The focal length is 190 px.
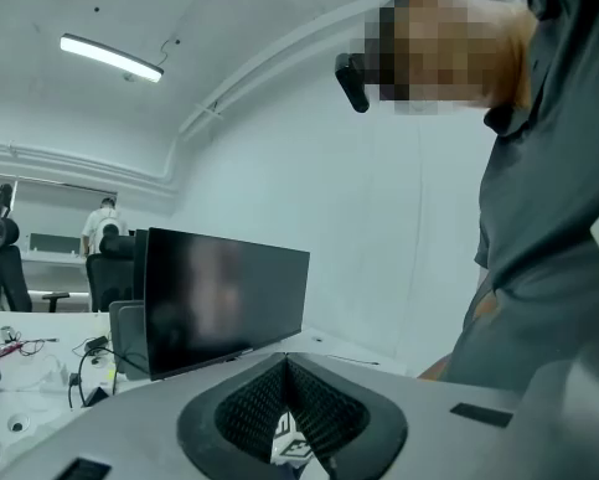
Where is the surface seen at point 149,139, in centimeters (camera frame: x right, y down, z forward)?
(-203.4, -147.9, 201.6)

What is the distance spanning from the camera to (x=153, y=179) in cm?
216.0

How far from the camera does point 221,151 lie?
80.13 inches

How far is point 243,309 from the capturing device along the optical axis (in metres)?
0.525

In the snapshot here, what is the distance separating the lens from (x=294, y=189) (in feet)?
4.372

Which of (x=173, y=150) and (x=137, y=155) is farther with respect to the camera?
(x=173, y=150)

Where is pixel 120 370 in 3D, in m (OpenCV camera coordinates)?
(-0.504, 0.360, 0.314)

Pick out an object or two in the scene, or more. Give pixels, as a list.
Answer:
- person (106, 222)

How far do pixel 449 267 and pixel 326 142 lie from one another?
1.059m

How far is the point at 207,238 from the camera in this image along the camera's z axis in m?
0.434

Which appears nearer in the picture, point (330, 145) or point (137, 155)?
point (330, 145)

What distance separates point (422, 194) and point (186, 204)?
2657 millimetres

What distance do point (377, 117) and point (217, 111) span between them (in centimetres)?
186.8

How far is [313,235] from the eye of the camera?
3.905 feet

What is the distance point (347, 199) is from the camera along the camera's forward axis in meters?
1.101

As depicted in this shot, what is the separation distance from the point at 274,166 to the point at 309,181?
0.393 metres

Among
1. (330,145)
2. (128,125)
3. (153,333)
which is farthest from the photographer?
(128,125)

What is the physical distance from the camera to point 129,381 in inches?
12.84
